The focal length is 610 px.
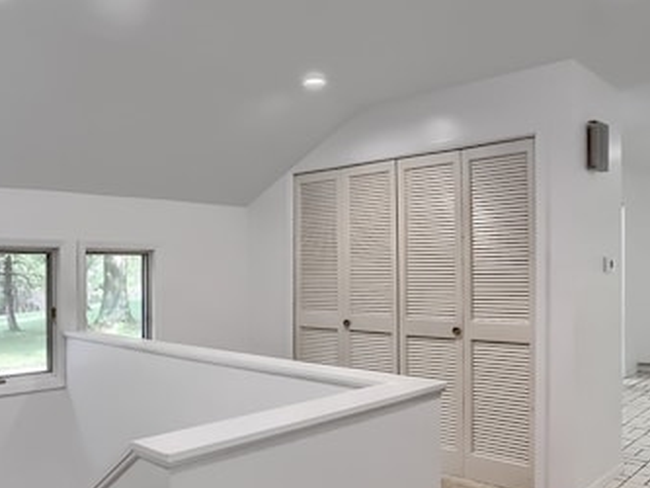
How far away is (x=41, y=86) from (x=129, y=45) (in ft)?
1.82

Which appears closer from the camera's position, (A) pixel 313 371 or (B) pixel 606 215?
(A) pixel 313 371

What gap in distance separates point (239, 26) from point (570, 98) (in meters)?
1.95

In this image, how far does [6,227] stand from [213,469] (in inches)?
117

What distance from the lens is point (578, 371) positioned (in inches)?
146

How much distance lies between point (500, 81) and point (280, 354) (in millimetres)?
2663

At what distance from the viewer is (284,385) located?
8.24 ft

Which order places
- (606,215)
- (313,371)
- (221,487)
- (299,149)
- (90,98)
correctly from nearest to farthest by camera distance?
(221,487)
(313,371)
(90,98)
(606,215)
(299,149)

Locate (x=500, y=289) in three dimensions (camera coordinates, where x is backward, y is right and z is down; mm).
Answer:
(-3950, 1054, 288)

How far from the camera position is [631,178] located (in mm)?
7935

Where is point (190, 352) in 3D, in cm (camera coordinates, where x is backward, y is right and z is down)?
(-298, -68, 54)

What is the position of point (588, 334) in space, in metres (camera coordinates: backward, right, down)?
(-3.85, 1.53, 0.54)

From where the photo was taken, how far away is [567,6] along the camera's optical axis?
3.06 metres

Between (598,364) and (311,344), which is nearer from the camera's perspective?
(598,364)

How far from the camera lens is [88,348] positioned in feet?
12.3

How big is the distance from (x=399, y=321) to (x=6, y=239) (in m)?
2.70

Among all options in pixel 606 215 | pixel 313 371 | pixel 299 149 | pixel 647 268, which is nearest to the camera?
pixel 313 371

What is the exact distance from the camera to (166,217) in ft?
15.6

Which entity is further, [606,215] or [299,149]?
[299,149]

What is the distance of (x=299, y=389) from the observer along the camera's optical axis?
96.6 inches

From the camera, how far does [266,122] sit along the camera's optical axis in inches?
171

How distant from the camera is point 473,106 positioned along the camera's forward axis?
4.08 meters

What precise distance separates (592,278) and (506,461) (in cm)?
122
